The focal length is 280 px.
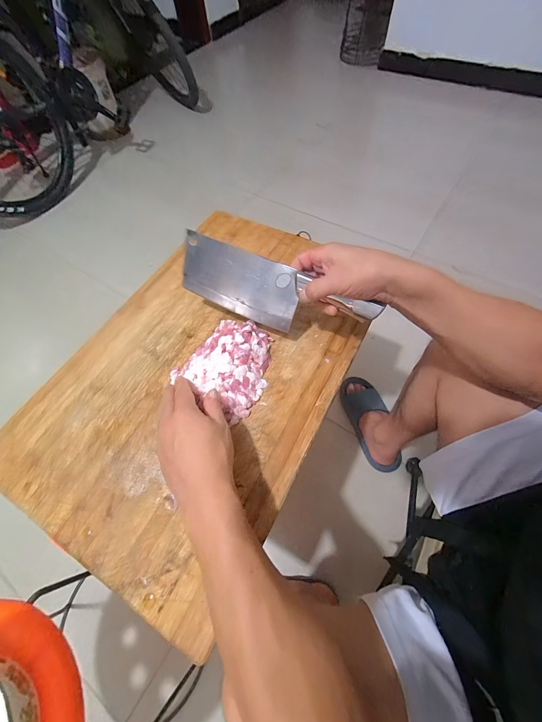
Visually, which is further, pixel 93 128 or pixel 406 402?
pixel 93 128

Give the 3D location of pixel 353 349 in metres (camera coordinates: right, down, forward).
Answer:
(0.125, -0.018, 0.426)

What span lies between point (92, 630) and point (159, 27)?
274.0cm

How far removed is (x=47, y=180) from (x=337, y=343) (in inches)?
76.65

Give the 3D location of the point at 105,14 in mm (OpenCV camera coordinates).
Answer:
(-923, -1932, 1563)

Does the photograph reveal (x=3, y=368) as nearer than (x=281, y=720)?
No

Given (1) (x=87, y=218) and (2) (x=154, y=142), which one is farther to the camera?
(2) (x=154, y=142)

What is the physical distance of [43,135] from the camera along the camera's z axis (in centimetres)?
141.0

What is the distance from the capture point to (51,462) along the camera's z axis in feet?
1.20

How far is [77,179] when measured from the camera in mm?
1705

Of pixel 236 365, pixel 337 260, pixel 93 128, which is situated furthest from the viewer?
pixel 93 128

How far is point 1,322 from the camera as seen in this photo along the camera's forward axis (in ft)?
4.03

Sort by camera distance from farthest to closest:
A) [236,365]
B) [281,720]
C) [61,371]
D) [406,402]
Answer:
[406,402], [61,371], [236,365], [281,720]

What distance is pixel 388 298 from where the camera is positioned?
33.1 cm

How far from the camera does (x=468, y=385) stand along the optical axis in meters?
0.41

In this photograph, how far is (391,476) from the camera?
2.501ft

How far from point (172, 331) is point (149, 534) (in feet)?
0.94

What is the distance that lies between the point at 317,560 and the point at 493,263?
1529 millimetres

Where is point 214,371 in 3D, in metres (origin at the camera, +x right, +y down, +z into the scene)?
(-0.078, 0.015, 0.391)

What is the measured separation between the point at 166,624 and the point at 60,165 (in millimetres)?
2069

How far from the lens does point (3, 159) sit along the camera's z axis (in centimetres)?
136.4

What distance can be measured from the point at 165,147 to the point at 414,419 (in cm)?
198.8

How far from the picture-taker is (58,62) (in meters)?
1.33
